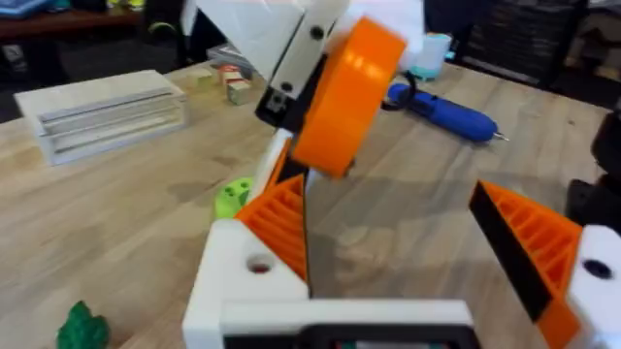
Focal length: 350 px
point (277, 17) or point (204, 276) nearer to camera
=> point (204, 276)
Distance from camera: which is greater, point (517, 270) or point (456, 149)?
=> point (456, 149)
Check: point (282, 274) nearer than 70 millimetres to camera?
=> no
